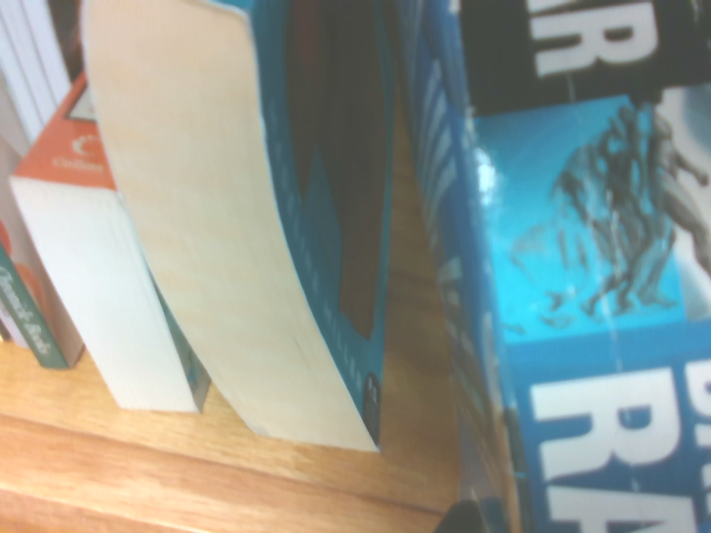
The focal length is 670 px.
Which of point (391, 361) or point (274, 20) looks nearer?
point (274, 20)

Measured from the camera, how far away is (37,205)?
135mm

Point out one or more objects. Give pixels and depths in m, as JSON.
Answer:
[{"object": "paperback", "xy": [221, 221], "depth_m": 0.133}]

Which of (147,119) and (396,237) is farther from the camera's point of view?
(396,237)

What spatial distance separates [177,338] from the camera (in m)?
0.168

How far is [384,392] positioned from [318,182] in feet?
0.245

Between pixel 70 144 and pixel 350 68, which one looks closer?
pixel 70 144

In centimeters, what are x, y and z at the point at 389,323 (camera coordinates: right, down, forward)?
(1.1, 2.1, 22.5)

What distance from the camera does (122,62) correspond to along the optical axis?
0.366 feet

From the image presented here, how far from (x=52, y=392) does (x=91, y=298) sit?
48mm

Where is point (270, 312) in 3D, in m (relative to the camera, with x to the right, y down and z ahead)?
(-0.019, 0.012, 0.150)

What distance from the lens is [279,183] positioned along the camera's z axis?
13.3cm

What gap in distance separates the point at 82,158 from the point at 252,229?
0.124 ft

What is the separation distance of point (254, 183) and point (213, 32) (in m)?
0.029

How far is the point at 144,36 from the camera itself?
0.357ft

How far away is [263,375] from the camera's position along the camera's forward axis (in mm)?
168

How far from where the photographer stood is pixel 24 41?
151mm

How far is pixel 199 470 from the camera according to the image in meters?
0.179
